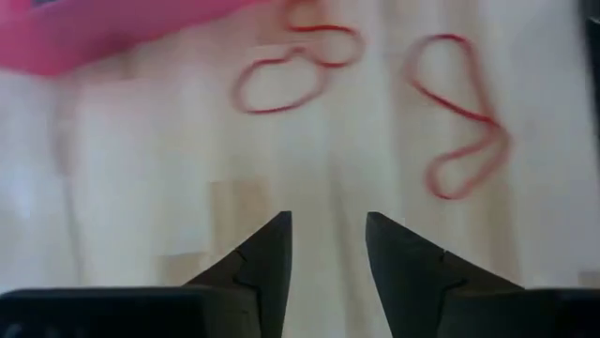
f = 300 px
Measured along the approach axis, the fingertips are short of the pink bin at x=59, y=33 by 9.4 centimeters.
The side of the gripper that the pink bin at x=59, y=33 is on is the left.
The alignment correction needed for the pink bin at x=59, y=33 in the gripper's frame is 15.1 centimeters to the left and 7.1 centimeters up.
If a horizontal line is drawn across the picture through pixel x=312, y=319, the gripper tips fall above it.
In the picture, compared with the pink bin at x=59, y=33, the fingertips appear lower.
